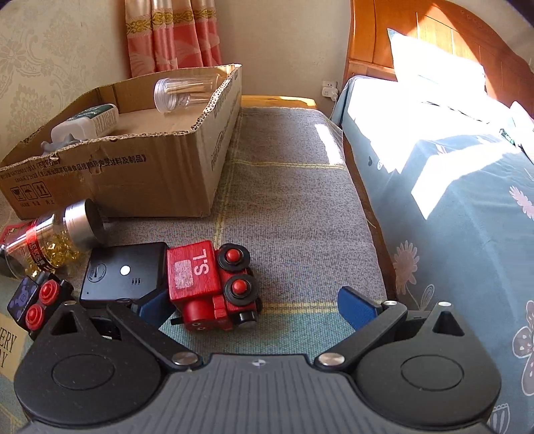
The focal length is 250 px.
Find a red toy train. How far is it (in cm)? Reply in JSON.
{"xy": [212, 285], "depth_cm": 12.5}
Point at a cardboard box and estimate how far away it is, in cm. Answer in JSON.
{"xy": [160, 166], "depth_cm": 15.2}
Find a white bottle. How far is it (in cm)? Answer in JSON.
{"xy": [93, 122], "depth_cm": 23.1}
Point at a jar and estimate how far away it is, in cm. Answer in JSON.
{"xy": [50, 241], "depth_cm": 13.8}
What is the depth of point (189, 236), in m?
0.187
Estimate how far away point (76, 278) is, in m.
0.158
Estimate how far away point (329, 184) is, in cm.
23.0
